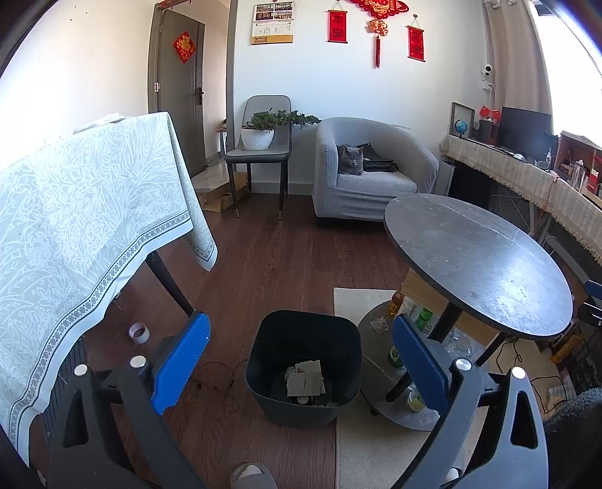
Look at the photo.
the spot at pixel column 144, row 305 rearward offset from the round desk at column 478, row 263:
21.3 inches
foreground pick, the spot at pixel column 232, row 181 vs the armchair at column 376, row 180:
the armchair at column 376, row 180
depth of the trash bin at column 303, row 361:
24.6 inches
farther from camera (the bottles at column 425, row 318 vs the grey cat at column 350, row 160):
the grey cat
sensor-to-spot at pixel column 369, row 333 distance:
25.0 inches
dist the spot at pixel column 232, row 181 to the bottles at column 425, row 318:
52.9 inches
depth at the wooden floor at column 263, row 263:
44.2 inches
